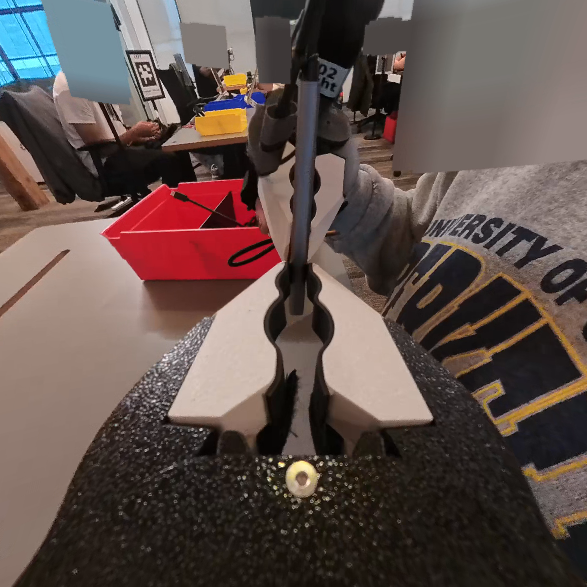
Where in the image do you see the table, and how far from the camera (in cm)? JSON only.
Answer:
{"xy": [65, 336], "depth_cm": 40.3}

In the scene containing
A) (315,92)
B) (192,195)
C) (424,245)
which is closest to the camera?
(315,92)

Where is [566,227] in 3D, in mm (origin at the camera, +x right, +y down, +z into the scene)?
(159, -38, 152)

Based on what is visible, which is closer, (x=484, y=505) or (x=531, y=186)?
(x=484, y=505)

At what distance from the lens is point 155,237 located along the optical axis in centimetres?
41.0

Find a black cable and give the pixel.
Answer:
(249, 255)

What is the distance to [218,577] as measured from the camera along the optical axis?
39 millimetres

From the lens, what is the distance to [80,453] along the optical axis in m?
0.274

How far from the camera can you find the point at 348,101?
13.115 feet

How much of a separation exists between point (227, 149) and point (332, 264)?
1.545 metres

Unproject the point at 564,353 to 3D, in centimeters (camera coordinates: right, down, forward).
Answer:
(13.8, 3.0, 13.4)

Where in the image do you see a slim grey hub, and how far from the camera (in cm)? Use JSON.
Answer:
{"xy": [302, 195], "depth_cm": 12.5}

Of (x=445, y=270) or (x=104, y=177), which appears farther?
(x=104, y=177)

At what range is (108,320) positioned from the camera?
42.0 cm

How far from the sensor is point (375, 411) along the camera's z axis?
6.5 centimetres

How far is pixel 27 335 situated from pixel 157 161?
6.158 ft

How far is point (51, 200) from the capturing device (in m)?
3.162

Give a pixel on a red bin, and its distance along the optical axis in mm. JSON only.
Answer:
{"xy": [187, 250], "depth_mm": 423}

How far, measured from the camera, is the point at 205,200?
57.6 cm

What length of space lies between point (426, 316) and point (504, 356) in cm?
7.0

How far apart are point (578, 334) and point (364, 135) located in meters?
4.753
